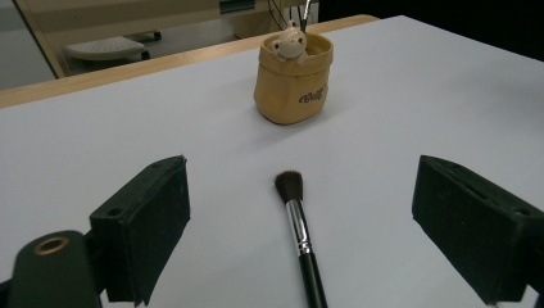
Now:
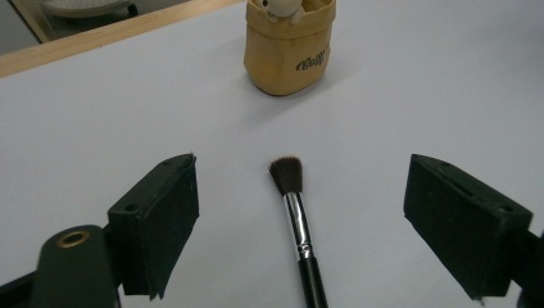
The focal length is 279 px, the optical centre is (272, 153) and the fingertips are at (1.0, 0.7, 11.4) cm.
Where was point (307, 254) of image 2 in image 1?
[307, 250]
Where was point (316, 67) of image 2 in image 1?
[316, 101]
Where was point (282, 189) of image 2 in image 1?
[285, 198]
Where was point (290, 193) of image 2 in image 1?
[292, 200]
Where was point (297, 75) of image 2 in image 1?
[299, 106]
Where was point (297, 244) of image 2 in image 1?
[297, 242]
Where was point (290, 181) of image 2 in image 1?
[293, 190]
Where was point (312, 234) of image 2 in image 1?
[312, 234]
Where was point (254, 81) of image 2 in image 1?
[262, 111]
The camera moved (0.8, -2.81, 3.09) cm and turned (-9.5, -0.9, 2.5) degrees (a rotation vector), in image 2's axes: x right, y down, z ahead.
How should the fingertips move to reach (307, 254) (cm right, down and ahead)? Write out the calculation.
Match in image 1: (307, 250)
Lens distortion: small
Without the rotation = (307, 250) rotated by (9.5, 0.9, -2.5) degrees = (313, 199)
Shift in y = 199 - 254 = -55 px
Pixels from centre = 199 - 153 = 46 px
Depth = (focal length × move down - pixels from centre × move ahead) / shift = (279 × (-2.81) - 46 × 3.09) / (-55) = (-783.99 - 142.14) / (-55) = -926.13 / (-55) = 16.8 cm
Right of the camera = (x - centre x) × depth / focal length = (307 - 272) × 16.8 / 279 = 2.1 cm
Down from the camera = (y - centre y) × depth / focal length = (254 - 153) × 16.8 / 279 = 6.1 cm
Offset = (right, down, depth) - fingertips = (2.1, 6.1, 16.8) - (1.0, 0.7, 11.4) = (1.1, 5.4, 5.4) cm
Would the fingertips close on that exact spot? no
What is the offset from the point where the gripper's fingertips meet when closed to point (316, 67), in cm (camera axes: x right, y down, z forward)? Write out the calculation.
Match in image 1: (316, 101)
Lens distortion: small
Without the rotation = (316, 101) rotated by (9.5, 0.9, -2.5) degrees = (319, 49)
Shift in y = 49 - 67 = -18 px
Pixels from centre = 49 - 153 = -104 px
Depth = (focal length × move down - pixels from centre × move ahead) / shift = (279 × (-2.81) - (-104) × 3.09) / (-18) = (-783.99 - (-321.36)) / (-18) = -462.63 / (-18) = 25.7 cm
Right of the camera = (x - centre x) × depth / focal length = (316 - 272) × 25.7 / 279 = 4.1 cm
Down from the camera = (y - centre y) × depth / focal length = (67 - 153) × 25.7 / 279 = -7.9 cm
Offset = (right, down, depth) - fingertips = (4.1, -7.9, 25.7) - (1.0, 0.7, 11.4) = (3.1, -8.6, 14.3) cm
Would the fingertips close on that exact spot? no
